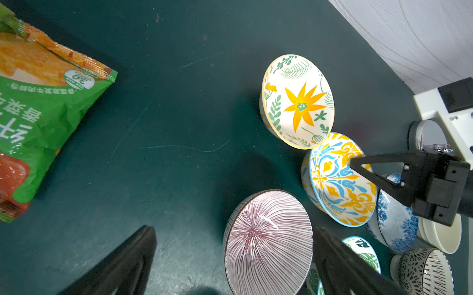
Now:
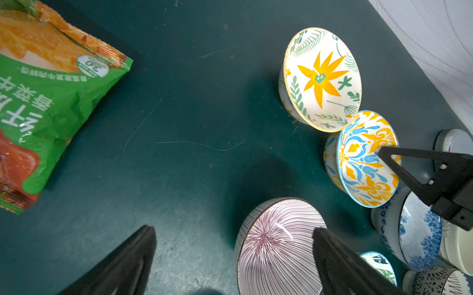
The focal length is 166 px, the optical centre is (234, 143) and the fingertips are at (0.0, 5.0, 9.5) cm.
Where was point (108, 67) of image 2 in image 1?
[94, 80]
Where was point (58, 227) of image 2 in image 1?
[48, 235]
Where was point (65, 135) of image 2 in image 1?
[55, 145]
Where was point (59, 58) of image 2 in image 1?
[47, 74]
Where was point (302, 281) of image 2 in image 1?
[291, 270]
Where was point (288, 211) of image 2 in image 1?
[273, 204]
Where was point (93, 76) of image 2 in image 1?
[80, 88]
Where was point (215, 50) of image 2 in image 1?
[196, 59]
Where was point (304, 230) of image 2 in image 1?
[289, 221]
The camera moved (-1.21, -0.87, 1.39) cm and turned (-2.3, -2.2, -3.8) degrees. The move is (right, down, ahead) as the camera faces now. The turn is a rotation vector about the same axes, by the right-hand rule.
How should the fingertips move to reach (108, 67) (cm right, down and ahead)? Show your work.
Match in image 1: (94, 80)
Lens distortion: small
Corrected for the turn = (94, 80) rotated by (2.3, 2.2, 3.8) degrees = (107, 65)
Disparity in y = 65 - 67 = -2 px, too small to triangulate
Depth ≈ 14.7 cm
Right of the camera ≈ -11.1 cm
Down from the camera ≈ -6.3 cm
From the fingertips = (right, down, depth) - fingertips = (-11.1, -6.3, 14.7) - (0.0, 5.0, 9.5) = (-11.1, -11.3, 5.2) cm
Is that point where the fingertips would close? no
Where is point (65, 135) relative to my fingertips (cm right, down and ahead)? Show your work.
Match in image 1: (55, 145)
Lens distortion: small
Corrected for the turn = (55, 145) rotated by (2.3, 2.2, 3.8) degrees = (68, 127)
Disparity in y = 127 - 135 = -8 px, too small to triangulate
Depth ≈ 14.1 cm
Right of the camera = (x - centre x) * depth / focal length = (65 - 234) * 14.1 / 166 = -14.4 cm
Down from the camera = (y - centre y) * depth / focal length = (135 - 143) * 14.1 / 166 = -0.7 cm
From the fingertips = (right, down, depth) - fingertips = (-14.4, -0.7, 14.1) - (0.0, 5.0, 9.5) = (-14.4, -5.7, 4.6) cm
Is that point where the fingertips would close? no
